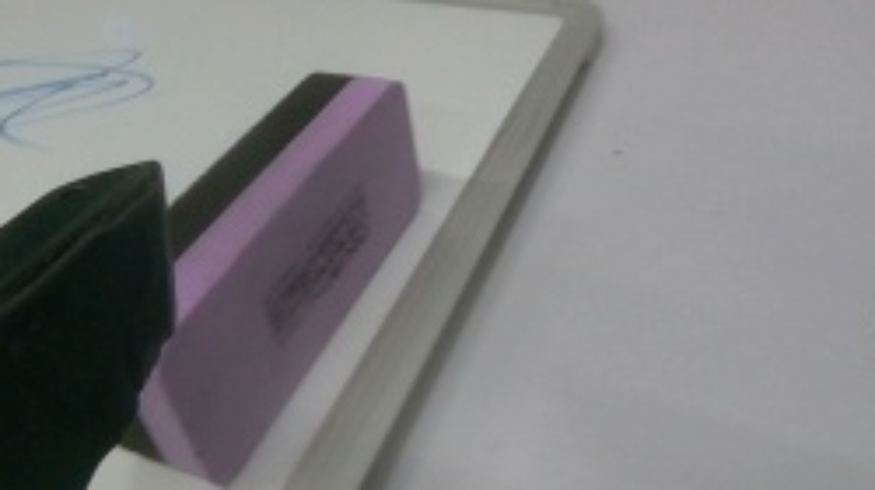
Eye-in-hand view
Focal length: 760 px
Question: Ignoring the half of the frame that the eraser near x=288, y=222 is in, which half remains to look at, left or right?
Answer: Right

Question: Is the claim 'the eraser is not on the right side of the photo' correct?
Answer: Yes

